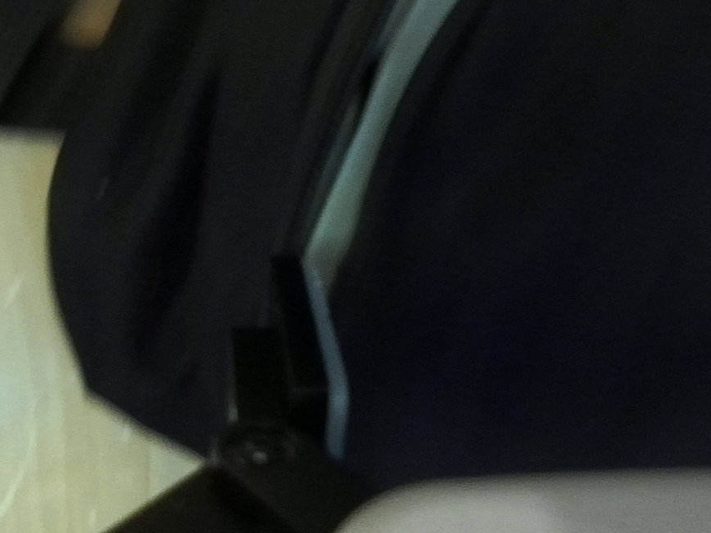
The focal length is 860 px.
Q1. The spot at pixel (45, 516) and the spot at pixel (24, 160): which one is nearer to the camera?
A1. spot at pixel (24, 160)

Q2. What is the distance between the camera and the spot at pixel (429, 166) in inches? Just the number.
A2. 9.2

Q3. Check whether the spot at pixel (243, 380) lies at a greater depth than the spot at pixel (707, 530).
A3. Yes

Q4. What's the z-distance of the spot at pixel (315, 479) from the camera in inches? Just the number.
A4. 3.9

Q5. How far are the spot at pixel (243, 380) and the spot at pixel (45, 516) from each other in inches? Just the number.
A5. 7.2

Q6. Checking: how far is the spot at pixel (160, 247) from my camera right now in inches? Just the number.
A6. 8.4

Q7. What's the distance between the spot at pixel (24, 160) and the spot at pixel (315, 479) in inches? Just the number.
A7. 5.7

